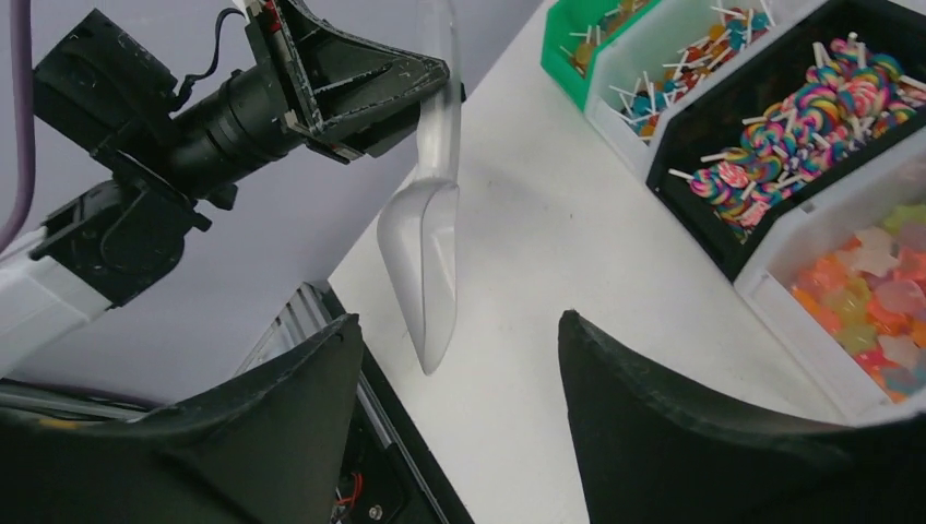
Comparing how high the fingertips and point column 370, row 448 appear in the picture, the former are higher.
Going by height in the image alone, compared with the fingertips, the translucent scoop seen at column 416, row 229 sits higher.
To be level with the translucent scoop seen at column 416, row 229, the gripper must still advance 11 cm.
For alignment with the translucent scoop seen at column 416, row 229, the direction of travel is left.
